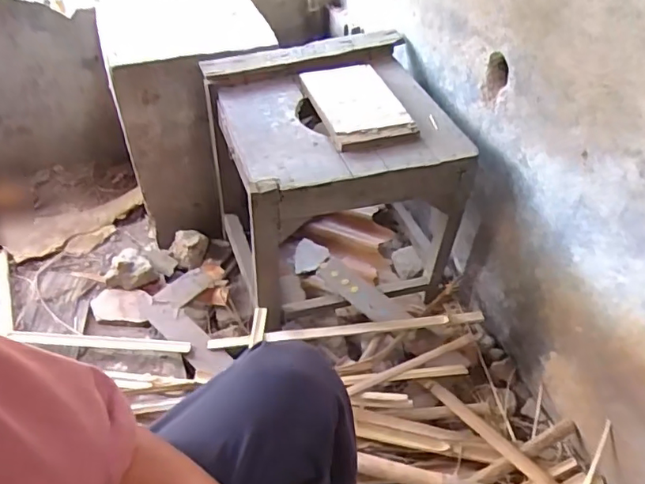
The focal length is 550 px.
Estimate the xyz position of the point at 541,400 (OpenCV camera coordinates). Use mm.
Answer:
(425, 307, 1064)

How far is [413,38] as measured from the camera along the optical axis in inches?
47.02

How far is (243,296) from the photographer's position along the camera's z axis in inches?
48.32

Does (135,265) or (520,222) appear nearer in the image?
(520,222)

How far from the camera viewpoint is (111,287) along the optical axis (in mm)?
1255

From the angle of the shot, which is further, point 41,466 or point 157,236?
point 157,236

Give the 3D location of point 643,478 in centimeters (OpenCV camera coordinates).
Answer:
(51.2, 37.7, 87.6)

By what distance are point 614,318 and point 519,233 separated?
8.85 inches

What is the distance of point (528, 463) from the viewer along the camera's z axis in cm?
95.6

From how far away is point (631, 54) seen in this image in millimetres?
720

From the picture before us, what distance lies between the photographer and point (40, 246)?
1.385m

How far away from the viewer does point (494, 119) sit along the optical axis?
3.282 ft

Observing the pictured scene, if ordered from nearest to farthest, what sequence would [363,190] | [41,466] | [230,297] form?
[41,466]
[363,190]
[230,297]

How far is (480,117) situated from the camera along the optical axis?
1.022 meters

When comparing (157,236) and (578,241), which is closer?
(578,241)

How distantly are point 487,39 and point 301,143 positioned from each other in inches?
14.74

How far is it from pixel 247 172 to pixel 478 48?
1.557 feet

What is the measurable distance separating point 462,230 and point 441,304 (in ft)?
0.564

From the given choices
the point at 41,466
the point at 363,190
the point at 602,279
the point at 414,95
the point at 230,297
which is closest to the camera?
the point at 41,466

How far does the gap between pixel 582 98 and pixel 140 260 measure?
0.969 m

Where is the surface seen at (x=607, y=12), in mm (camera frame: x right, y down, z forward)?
(376, -303, 724)

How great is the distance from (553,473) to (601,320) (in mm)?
288

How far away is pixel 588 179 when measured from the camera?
2.727 feet
